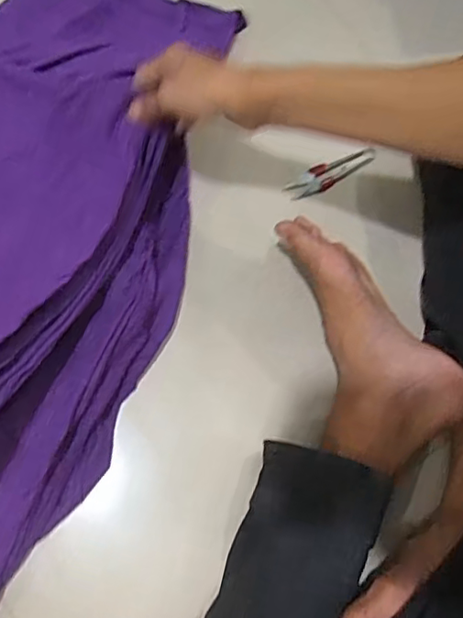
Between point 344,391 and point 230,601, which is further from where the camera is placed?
point 344,391

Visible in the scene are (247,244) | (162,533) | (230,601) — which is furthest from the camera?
(247,244)

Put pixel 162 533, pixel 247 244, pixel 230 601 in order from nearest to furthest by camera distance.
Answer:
pixel 230 601
pixel 162 533
pixel 247 244

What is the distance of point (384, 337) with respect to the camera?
0.50 m

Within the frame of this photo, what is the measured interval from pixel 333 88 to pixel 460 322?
23.9 centimetres

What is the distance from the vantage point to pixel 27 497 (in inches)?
18.40

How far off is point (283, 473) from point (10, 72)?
0.45m

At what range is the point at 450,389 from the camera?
1.594ft

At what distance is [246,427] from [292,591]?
0.14m

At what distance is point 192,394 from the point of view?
51.1 cm

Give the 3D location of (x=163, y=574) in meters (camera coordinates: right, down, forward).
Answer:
(-0.058, 0.229, 0.483)

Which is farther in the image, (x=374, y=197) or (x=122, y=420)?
(x=374, y=197)

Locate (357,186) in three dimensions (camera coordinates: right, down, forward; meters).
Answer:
(0.131, -0.127, 0.605)

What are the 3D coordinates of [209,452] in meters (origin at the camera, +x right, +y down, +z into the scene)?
(-0.020, 0.129, 0.510)

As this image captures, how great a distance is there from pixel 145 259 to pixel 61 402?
14.5 centimetres

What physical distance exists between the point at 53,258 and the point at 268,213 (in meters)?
0.22

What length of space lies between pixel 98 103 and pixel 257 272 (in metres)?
0.22

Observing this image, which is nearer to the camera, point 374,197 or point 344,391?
point 344,391

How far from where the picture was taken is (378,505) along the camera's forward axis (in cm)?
46.2

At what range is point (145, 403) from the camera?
505mm

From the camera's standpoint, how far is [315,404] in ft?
1.69

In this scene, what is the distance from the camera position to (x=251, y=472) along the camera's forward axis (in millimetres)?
508

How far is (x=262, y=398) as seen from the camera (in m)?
0.51
